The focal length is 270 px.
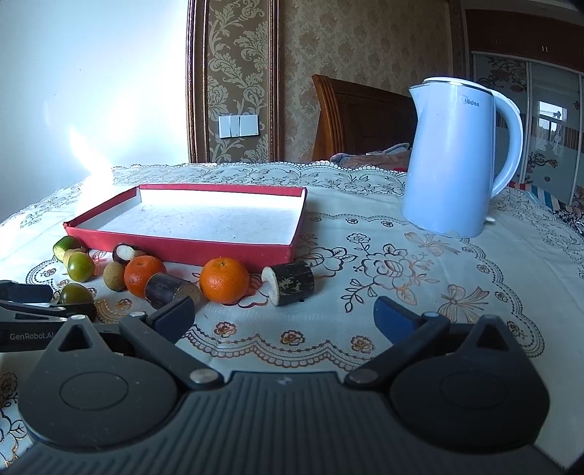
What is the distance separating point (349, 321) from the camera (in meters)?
0.206

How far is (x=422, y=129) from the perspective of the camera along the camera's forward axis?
352 mm

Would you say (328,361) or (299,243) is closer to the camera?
(328,361)

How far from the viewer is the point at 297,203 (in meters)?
0.420

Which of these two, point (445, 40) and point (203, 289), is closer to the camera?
point (203, 289)

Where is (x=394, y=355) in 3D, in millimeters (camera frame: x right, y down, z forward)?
(30, 33, 62)

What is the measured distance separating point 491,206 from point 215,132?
0.957 meters

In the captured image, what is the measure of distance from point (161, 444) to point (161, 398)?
1.3 cm

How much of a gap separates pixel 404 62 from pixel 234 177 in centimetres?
177.6

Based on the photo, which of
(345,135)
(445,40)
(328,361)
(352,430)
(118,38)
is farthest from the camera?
(445,40)

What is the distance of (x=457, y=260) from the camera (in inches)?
11.07

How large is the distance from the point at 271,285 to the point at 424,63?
7.856ft

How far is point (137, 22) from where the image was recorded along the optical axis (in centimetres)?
69.2

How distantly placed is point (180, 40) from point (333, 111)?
2.553 feet

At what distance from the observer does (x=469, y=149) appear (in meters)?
0.302

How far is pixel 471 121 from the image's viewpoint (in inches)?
11.27

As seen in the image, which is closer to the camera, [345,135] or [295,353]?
[295,353]

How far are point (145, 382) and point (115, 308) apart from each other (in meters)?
0.208

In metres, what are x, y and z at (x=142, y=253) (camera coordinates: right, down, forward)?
(-0.145, 0.023, 0.254)

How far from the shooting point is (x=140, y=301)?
0.223 m

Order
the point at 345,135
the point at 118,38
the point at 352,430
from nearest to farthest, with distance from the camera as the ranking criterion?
the point at 352,430, the point at 118,38, the point at 345,135

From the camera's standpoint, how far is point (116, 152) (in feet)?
2.862

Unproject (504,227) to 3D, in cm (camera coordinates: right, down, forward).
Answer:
(40.0, -0.6, 37.0)
